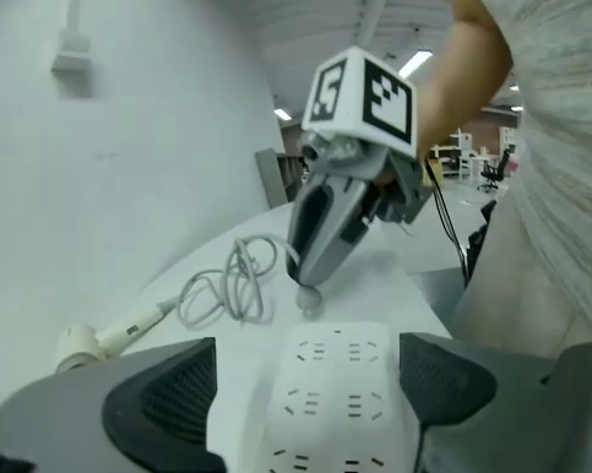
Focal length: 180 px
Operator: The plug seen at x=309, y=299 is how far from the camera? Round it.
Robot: 17 centimetres
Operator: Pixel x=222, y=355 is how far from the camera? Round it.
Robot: 17 centimetres
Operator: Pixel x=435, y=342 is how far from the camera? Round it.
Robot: 5 centimetres
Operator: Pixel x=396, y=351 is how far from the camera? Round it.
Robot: 13 centimetres
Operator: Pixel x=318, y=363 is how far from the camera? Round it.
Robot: 12 centimetres
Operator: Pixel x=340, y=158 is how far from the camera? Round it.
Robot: 14 centimetres
